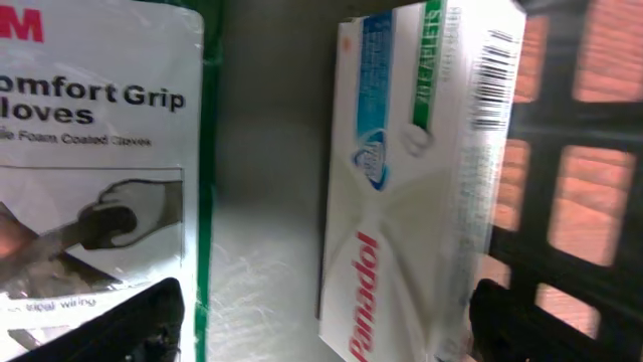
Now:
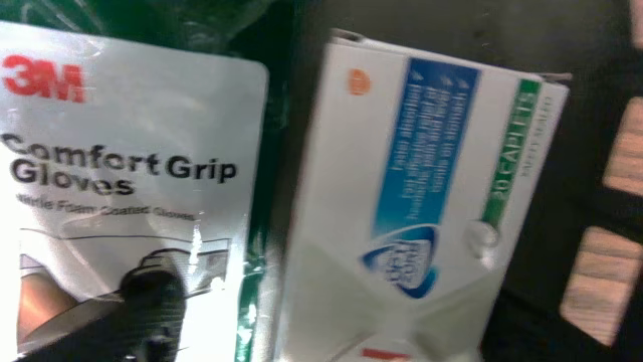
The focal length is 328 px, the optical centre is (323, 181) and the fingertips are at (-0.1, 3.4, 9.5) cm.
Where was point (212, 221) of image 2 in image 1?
[166, 149]
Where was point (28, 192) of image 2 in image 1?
out of view
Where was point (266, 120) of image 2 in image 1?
[205, 56]
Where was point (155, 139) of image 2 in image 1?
[110, 71]
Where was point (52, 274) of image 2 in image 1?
[12, 208]
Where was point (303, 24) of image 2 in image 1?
out of view
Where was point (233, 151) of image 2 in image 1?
[180, 82]
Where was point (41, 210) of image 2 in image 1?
[3, 141]
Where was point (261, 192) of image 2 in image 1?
[205, 123]
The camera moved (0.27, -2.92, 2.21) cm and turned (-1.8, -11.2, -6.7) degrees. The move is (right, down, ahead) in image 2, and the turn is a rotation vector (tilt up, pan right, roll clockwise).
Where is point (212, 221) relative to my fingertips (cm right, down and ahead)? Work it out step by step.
In image 1: (166, 149)
Lens distortion: small
Corrected for the turn = (166, 149) rotated by (1.8, 11.2, 6.7) degrees = (243, 128)
Parallax in y = 128 − 221 = -93 px
Pixels from centre = 128 − 181 = -53 px
Depth = (focal length × move down − pixels from centre × move ahead) / parallax = (328 × (-2.92) − (-53) × 2.21) / (-93) = (-957.76 − (-117.13)) / (-93) = -840.63 / (-93) = 9.0 cm
Right of the camera = (x − centre x) × depth / focal length = (212 − 323) × 9.0 / 328 = -3.0 cm
Down from the camera = (y − centre y) × depth / focal length = (221 − 181) × 9.0 / 328 = 1.1 cm
Offset = (right, down, depth) − fingertips = (-3.0, 1.1, 9.0) − (-0.1, 3.4, 9.5) = (-2.9, -2.3, -0.5) cm
If I closed now, would that point be between the fingertips? no
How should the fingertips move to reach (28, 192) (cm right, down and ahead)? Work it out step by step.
In image 1: out of view, so can't triangulate
Estimated depth ≈ 7.7 cm
Right of the camera = (x − centre x) × depth / focal length = (28 − 323) × 7.7 / 328 = -6.9 cm
Down from the camera = (y − centre y) × depth / focal length = (192 − 181) × 7.7 / 328 = 0.3 cm
Offset = (right, down, depth) − fingertips = (-6.9, 0.3, 7.7) − (-0.1, 3.4, 9.5) = (-6.8, -3.1, -1.8) cm
If I closed now, would that point be between the fingertips? no
